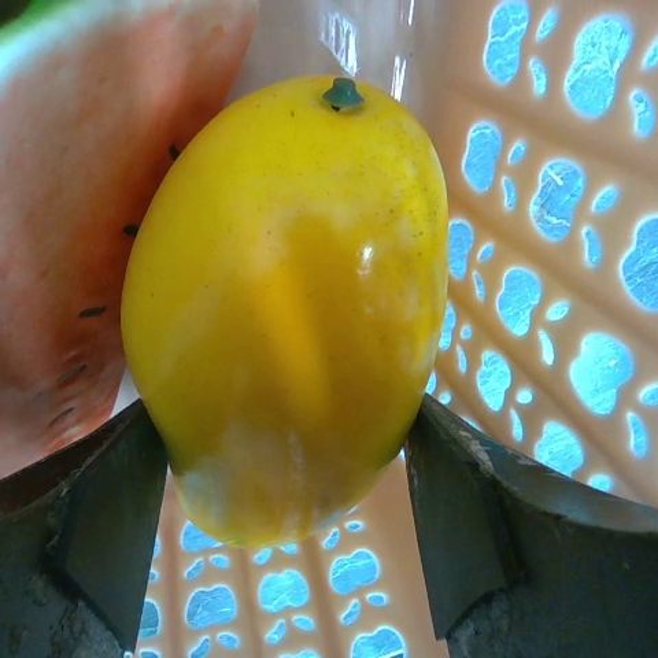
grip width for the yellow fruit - 6.4 cm
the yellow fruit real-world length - 10.7 cm
